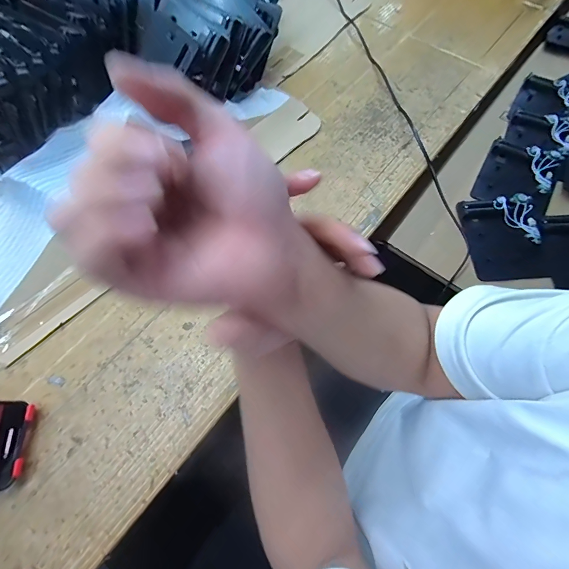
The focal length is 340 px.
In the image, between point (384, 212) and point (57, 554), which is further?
point (384, 212)

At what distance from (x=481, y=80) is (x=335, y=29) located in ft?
0.966

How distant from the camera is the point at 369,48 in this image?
62.7 centimetres

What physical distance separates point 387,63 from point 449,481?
64.3cm

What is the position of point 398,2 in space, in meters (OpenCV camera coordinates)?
(0.235, -0.578, 0.696)

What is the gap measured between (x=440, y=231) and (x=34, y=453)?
1.862ft

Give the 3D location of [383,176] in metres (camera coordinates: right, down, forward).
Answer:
(0.145, -0.159, 0.498)

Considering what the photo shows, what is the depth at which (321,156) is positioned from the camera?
517mm

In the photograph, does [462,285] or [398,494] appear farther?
[462,285]

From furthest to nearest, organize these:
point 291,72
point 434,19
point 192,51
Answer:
1. point 434,19
2. point 291,72
3. point 192,51

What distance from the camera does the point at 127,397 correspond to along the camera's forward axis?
0.366 metres

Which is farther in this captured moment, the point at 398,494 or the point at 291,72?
the point at 291,72

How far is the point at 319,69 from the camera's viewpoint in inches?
23.55

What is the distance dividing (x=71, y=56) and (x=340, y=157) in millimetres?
408

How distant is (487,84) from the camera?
0.601 metres

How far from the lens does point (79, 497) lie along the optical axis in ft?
1.078

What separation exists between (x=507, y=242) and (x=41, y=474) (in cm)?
64.3

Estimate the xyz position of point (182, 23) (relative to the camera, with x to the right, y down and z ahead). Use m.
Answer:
(-0.148, -0.379, 0.492)

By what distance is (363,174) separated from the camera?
49.9 centimetres

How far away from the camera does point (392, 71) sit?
59.0 centimetres

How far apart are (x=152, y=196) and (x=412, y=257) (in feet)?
1.438

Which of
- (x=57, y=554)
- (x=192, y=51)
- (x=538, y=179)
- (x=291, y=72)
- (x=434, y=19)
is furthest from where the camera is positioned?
(x=434, y=19)

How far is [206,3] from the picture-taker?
1.625 feet
